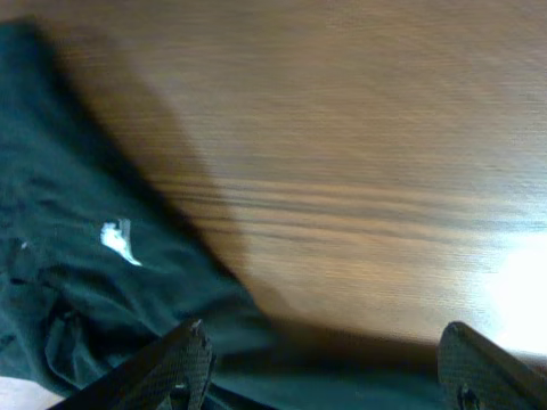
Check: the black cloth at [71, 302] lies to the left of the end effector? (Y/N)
Y
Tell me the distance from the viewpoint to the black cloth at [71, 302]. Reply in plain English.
Its depth is about 0.288 metres.
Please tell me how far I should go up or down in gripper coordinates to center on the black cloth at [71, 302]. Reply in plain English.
It's 0.119 metres down.
